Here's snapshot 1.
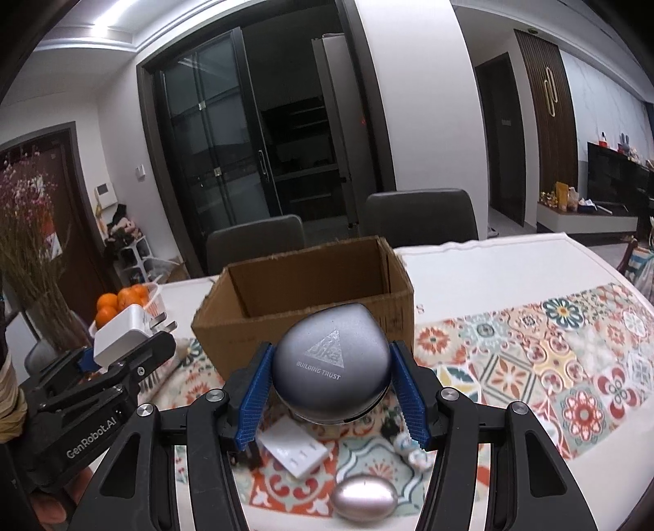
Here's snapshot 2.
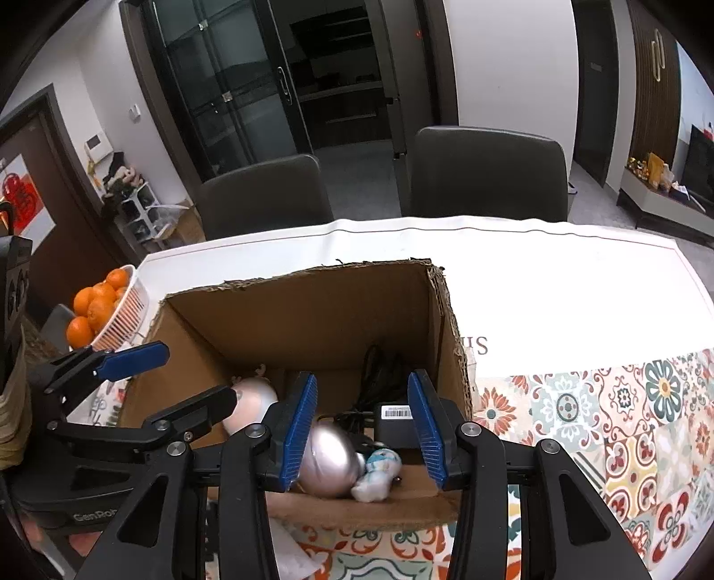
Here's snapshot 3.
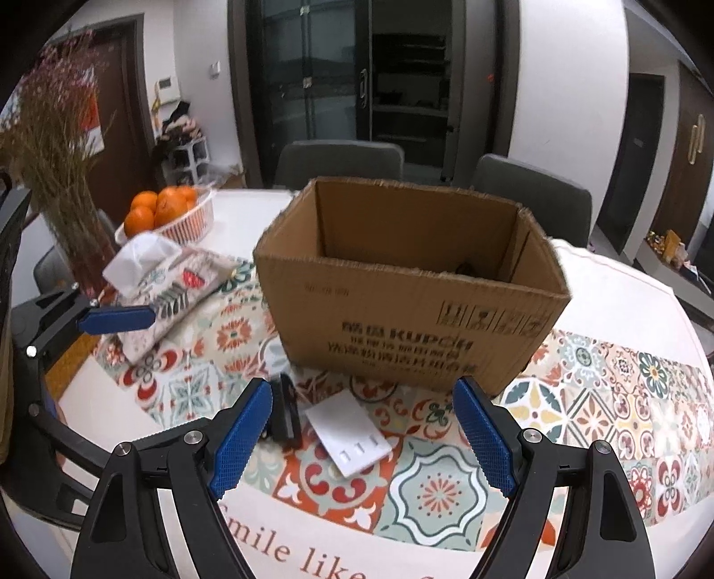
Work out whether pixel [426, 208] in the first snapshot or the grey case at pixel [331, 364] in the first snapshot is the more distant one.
pixel [426, 208] in the first snapshot
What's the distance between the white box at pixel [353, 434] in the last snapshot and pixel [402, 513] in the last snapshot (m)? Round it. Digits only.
0.08
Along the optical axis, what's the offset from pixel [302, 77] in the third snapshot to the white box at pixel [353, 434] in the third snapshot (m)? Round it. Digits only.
-0.91
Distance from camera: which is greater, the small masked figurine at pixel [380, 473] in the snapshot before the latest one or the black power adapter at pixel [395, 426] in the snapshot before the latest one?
black power adapter
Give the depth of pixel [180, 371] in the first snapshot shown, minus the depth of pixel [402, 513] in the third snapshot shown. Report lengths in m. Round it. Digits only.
0.21
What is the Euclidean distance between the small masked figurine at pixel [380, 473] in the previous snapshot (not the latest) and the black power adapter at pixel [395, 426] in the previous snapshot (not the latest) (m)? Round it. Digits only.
0.05
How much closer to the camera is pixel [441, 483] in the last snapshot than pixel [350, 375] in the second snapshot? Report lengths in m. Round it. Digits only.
0.09
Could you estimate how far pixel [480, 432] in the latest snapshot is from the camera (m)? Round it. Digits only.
0.08
